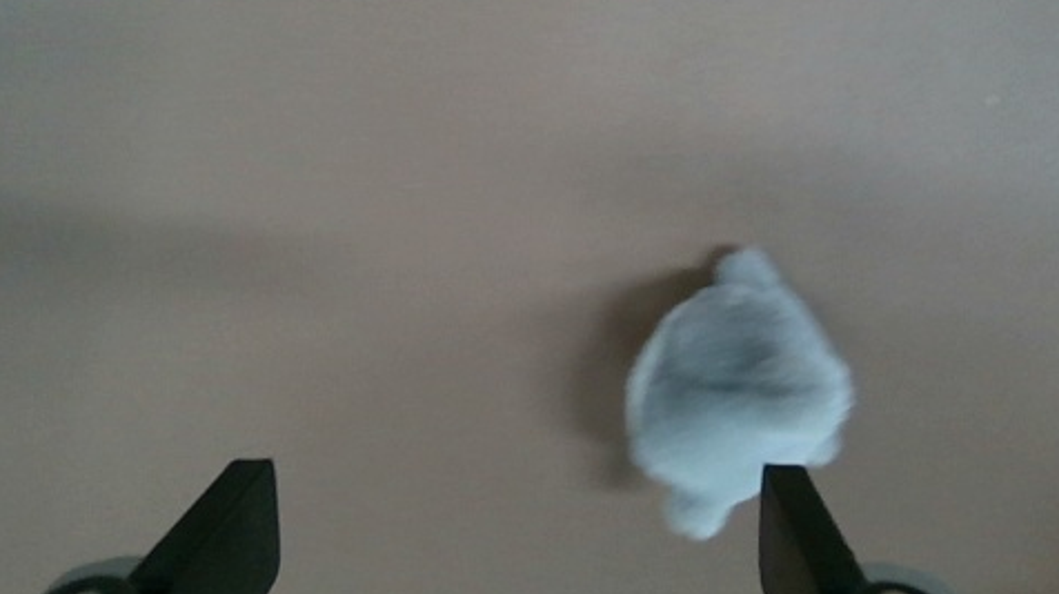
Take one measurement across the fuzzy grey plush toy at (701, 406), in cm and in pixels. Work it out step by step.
Physical size: about 8.9 cm
Endpoints: (633, 450), (821, 331)
Size in the image = sqrt((821 - 633)^2 + (450 - 331)^2) = 222 px
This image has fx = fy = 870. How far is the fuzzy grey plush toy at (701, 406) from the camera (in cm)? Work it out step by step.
Depth = focal length * physical size / size in the image = 870 * 8.9 / 222 = 34.9 cm
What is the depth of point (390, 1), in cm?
33.1
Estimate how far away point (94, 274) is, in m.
0.326
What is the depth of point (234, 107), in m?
0.326
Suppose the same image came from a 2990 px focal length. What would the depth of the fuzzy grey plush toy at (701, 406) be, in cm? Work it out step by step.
Depth = focal length * physical size / size in the image = 2990 * 8.9 / 222 = 119.9 cm
